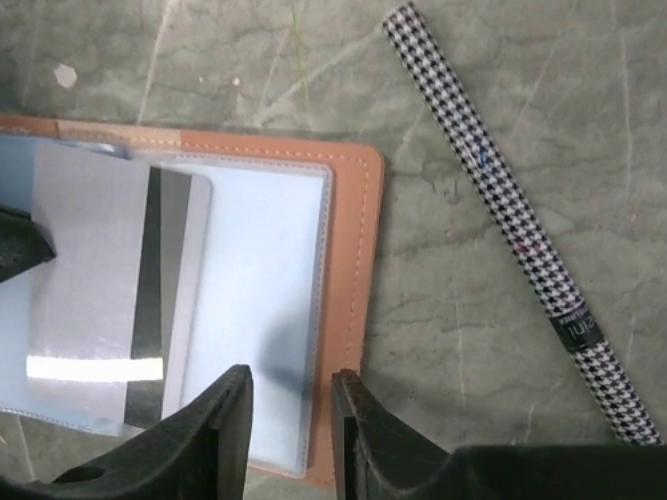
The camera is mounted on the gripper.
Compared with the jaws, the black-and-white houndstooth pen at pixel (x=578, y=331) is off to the right.
